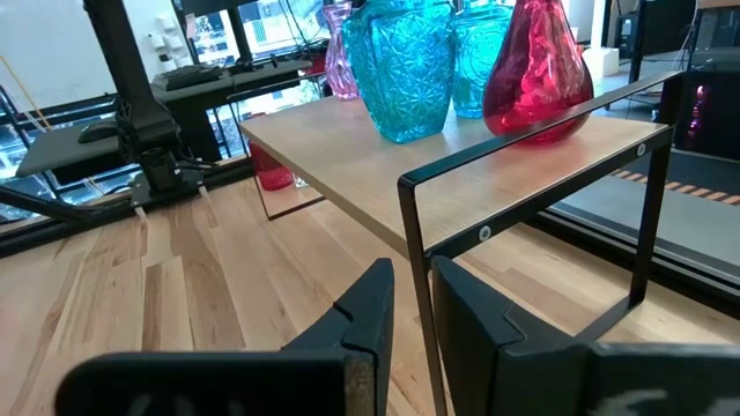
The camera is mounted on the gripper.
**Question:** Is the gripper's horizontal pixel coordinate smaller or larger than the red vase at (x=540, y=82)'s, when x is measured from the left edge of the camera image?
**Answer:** Smaller.

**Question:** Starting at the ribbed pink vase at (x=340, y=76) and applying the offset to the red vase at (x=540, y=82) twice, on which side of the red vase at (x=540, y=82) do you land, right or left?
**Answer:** Right.

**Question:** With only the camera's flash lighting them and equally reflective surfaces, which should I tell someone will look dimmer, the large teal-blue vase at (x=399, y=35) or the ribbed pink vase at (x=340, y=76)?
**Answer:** The ribbed pink vase.

